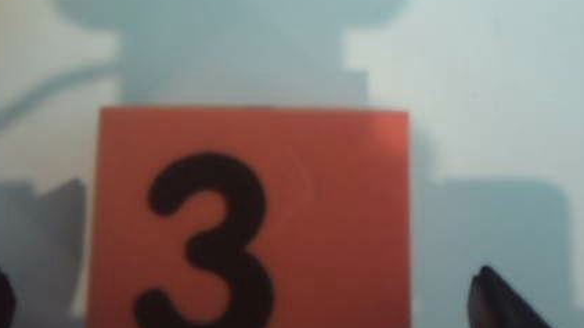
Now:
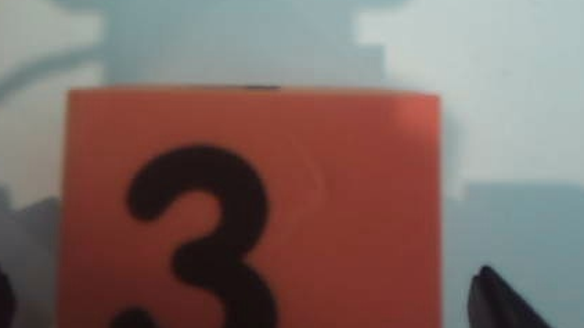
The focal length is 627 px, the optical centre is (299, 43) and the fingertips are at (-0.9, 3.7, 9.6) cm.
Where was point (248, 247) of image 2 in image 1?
[249, 238]
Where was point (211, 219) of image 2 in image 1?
[218, 215]
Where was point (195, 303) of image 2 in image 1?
[205, 284]
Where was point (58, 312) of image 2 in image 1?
[90, 291]
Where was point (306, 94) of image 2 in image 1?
[297, 110]
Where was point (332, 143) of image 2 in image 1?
[320, 151]
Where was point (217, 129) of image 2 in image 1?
[223, 140]
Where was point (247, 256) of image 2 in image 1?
[248, 246]
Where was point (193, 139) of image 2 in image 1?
[202, 148]
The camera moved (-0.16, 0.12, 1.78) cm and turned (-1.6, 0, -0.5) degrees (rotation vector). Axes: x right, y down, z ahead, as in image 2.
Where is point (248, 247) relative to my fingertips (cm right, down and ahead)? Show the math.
Same point in image 1: (249, 238)
Lens distortion: small
Corrected for the turn = (249, 238) rotated by (1.6, 0, 0.5) degrees = (248, 219)
Disparity in y = 219 - 247 = -28 px
Pixels from centre = 219 - 43 = 176 px
Depth = (focal length * move down - pixels from centre * move ahead) / disparity = (627 * 0.12 - 176 * 1.78) / (-28) = (75.24 - 313.28) / (-28) = -238.04 / (-28) = 8.5 cm
Right of the camera = (x - centre x) * depth / focal length = (248 - 299) * 8.5 / 627 = -0.7 cm
Down from the camera = (y - centre y) * depth / focal length = (247 - 43) * 8.5 / 627 = 2.8 cm
From the fingertips = (right, down, depth) - fingertips = (-0.7, 2.8, 8.5) - (-0.9, 3.7, 9.6) = (0.2, -0.9, -1.1) cm
Between the fingers? maybe
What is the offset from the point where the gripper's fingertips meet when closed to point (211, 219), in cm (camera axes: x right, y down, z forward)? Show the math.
Same point in image 1: (218, 215)
Lens distortion: small
Corrected for the turn = (218, 215) rotated by (1.6, 0, 0.5) degrees = (217, 196)
Disparity in y = 196 - 219 = -23 px
Pixels from centre = 196 - 43 = 153 px
Depth = (focal length * move down - pixels from centre * move ahead) / disparity = (627 * 0.12 - 153 * 1.78) / (-23) = (75.24 - 272.34) / (-23) = -197.1 / (-23) = 8.6 cm
Right of the camera = (x - centre x) * depth / focal length = (211 - 299) * 8.6 / 627 = -1.2 cm
Down from the camera = (y - centre y) * depth / focal length = (219 - 43) * 8.6 / 627 = 2.4 cm
From the fingertips = (right, down, depth) - fingertips = (-1.2, 2.4, 8.6) - (-0.9, 3.7, 9.6) = (-0.3, -1.3, -1.0) cm
Between the fingers? maybe
